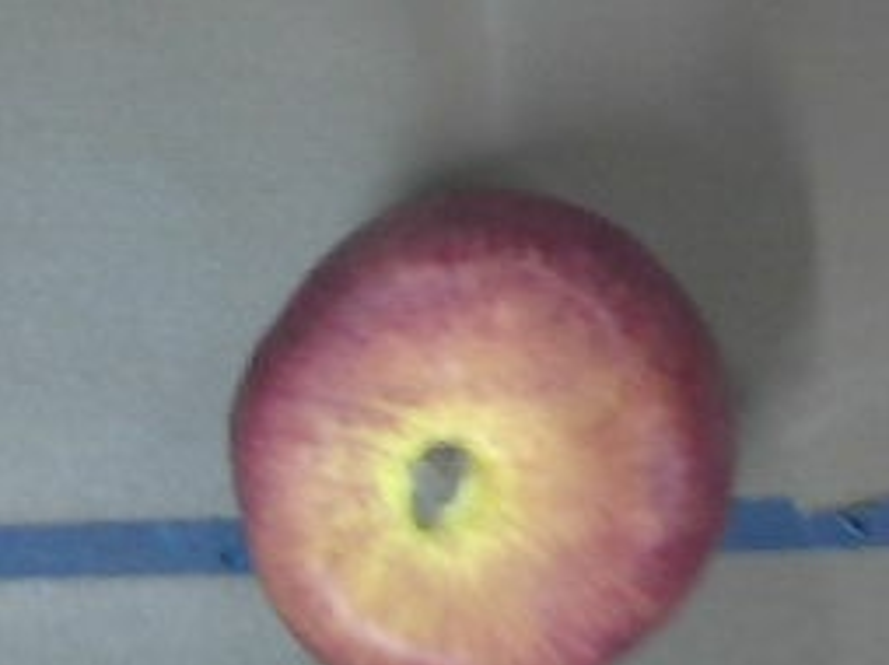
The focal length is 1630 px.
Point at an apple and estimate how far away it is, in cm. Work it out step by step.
Position in the image: (484, 456)
Edge pixels: (297, 637), (663, 270)
Size in pixels = √((663 - 297)² + (637 - 270)²) = 518 px
True size ≈ 7.4 cm
Distance from the camera = focal length × true size / size in pixels = 1630 × 7.4 / 518 = 23.3 cm
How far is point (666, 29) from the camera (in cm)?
27.9
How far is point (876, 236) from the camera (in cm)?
28.3
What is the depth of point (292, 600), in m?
0.229
